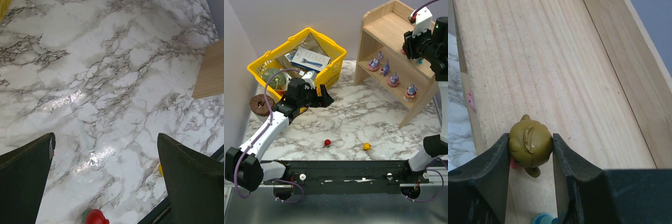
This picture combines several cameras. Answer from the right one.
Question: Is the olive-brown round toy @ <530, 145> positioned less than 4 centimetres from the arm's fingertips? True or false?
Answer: True.

